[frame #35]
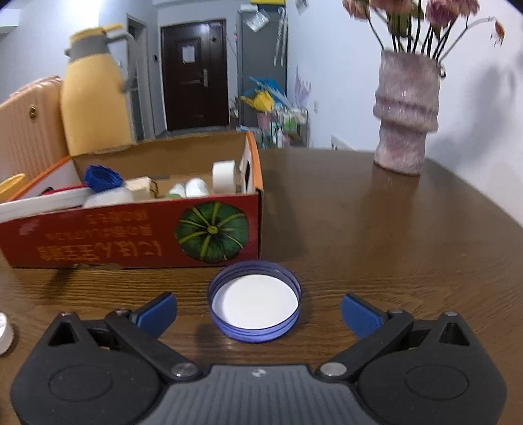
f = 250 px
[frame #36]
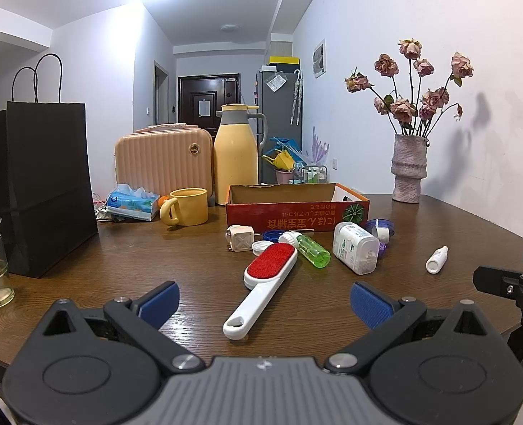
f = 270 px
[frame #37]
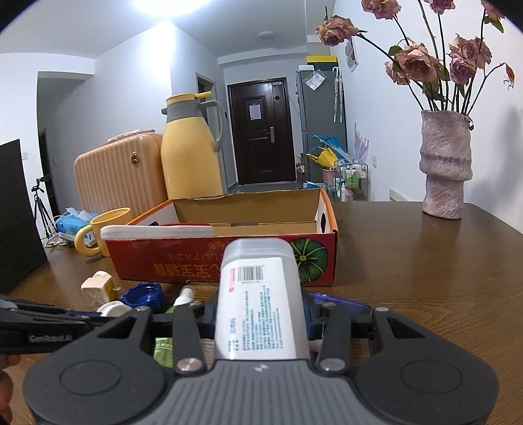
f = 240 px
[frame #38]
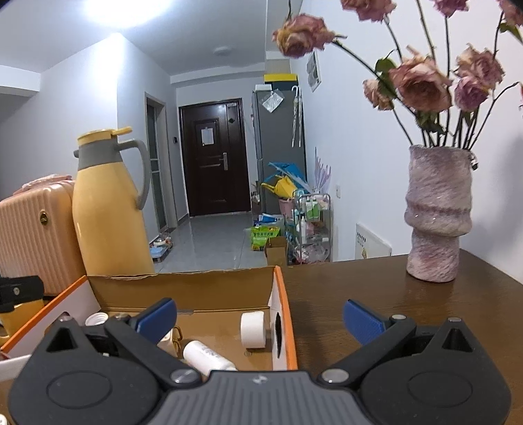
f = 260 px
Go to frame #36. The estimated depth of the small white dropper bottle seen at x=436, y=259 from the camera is 38.4 cm.
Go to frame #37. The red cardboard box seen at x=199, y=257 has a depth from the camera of 29.2 cm.
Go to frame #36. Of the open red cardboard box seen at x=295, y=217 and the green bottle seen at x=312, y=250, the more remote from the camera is the open red cardboard box.
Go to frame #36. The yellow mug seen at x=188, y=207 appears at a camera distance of 63.7 cm.
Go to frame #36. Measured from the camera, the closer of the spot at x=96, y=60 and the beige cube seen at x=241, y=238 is the beige cube seen at x=241, y=238.
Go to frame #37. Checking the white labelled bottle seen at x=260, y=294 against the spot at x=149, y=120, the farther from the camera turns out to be the spot at x=149, y=120.
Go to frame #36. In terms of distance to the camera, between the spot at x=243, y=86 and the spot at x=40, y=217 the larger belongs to the spot at x=243, y=86.
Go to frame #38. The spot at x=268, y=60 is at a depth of 326.0 cm.
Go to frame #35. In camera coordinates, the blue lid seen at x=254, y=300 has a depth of 14.1 cm.
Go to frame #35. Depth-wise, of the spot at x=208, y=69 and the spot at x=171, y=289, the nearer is the spot at x=171, y=289.
